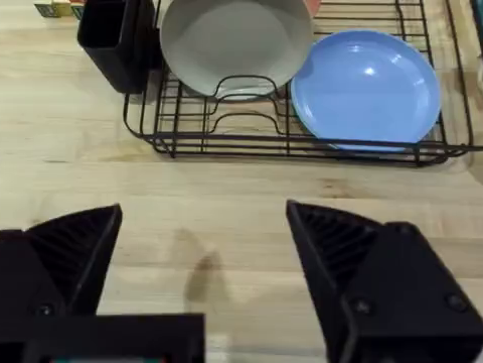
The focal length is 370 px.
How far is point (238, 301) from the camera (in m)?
0.427
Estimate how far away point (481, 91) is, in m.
0.493
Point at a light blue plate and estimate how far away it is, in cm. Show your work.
Position in the image: (366, 91)
Edges: (289, 86), (439, 86)
Size in pixels = 439 - 289 = 150 px
Physical size ~ 18.1 cm
Depth = focal length * physical size / size in pixels = 370 * 18.1 / 150 = 44.6 cm
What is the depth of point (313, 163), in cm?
47.5
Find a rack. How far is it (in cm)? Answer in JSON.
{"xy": [276, 151], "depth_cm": 48.5}
